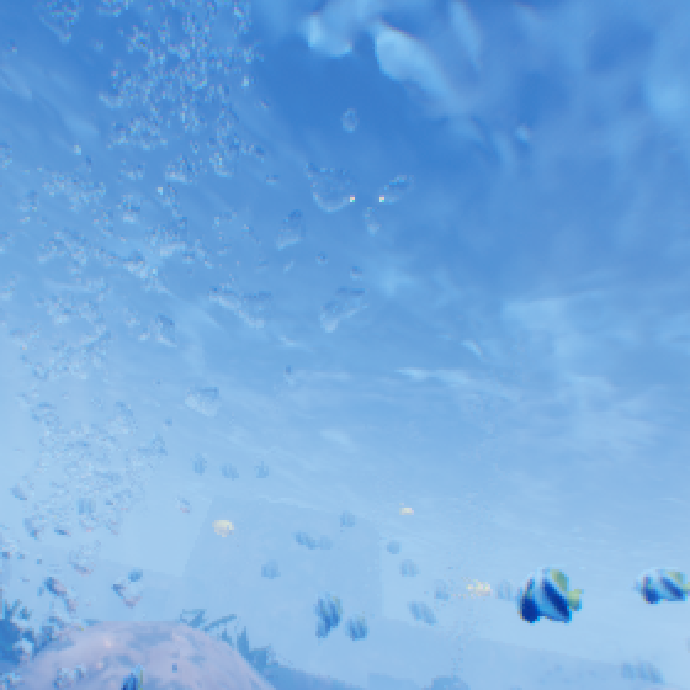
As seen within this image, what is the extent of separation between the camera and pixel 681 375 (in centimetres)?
2150

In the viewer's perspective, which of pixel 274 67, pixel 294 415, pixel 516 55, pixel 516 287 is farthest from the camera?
pixel 294 415

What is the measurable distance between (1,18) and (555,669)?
32.7 meters

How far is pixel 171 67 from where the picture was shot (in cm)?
1428

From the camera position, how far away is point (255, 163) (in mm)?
16392

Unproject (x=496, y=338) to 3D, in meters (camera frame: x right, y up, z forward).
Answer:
(3.70, -0.06, 21.54)

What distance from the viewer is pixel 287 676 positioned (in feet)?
54.7

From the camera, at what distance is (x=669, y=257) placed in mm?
16893

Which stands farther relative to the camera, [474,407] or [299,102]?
[474,407]

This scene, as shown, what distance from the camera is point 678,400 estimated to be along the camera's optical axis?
22898 mm

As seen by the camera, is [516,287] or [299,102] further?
[516,287]

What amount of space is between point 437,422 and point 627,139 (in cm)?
1565

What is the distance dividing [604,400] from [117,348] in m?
16.1

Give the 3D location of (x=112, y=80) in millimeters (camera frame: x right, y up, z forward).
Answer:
(-4224, 4571, 14804)

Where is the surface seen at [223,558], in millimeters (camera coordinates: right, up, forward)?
(-6218, -10949, 38960)

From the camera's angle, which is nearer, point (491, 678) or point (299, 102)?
point (299, 102)

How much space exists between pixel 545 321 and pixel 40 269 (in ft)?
45.8

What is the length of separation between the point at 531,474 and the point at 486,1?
22.8 metres

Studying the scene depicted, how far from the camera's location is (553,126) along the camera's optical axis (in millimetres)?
14141

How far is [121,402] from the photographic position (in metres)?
35.1

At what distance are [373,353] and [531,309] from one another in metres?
5.54

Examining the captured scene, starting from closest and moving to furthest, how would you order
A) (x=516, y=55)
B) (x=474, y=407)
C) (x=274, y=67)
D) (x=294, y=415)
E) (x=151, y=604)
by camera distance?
1. (x=516, y=55)
2. (x=274, y=67)
3. (x=474, y=407)
4. (x=294, y=415)
5. (x=151, y=604)

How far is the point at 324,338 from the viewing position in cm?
2371
